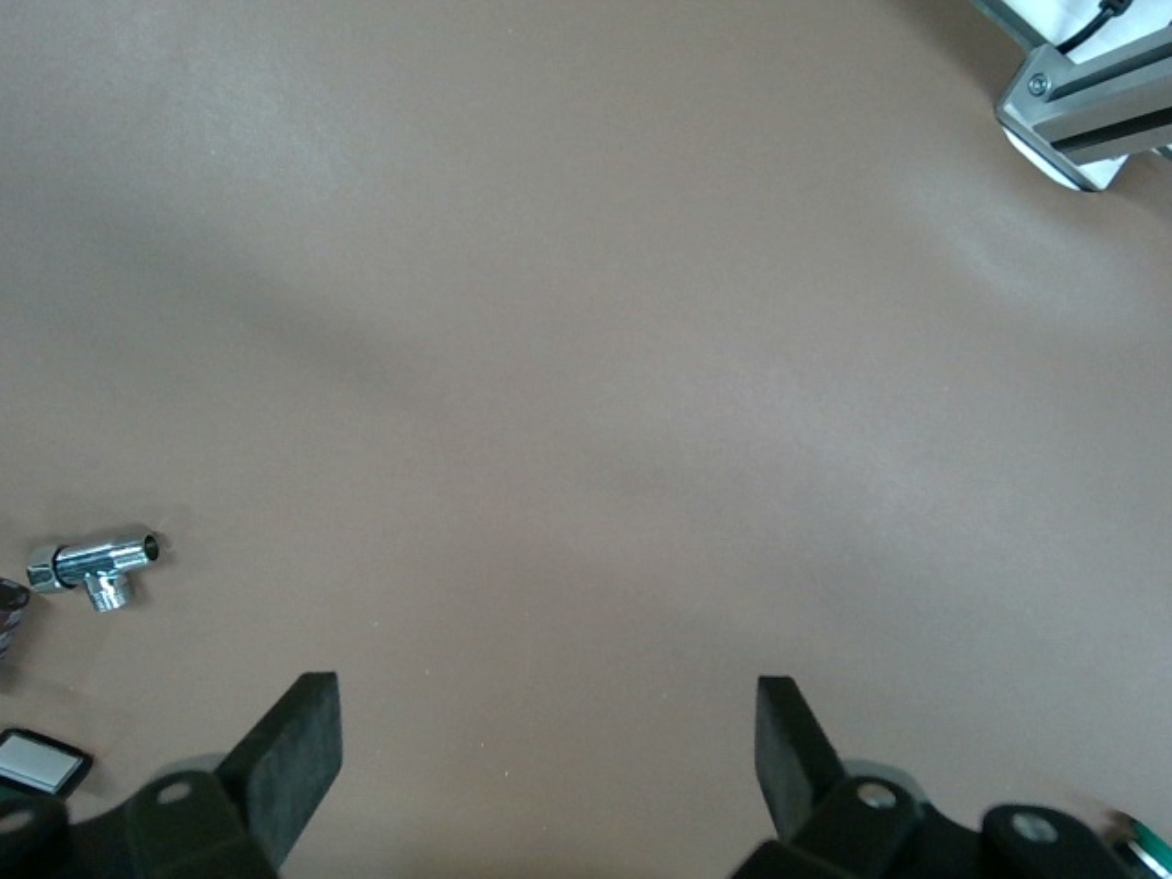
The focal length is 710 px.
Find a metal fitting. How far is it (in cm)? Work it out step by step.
Position in the image: (96, 566)
Edges: (92, 545), (101, 610)
Apparent span = √((101 − 92)² + (610 − 545)²) = 66 px
Actual span ≈ 3.6 cm
Depth = focal length × actual span ÷ apparent span = 710 × 3.6 ÷ 66 = 38.7 cm
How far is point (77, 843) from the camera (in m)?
0.102
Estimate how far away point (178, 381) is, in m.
0.376
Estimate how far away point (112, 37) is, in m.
0.342
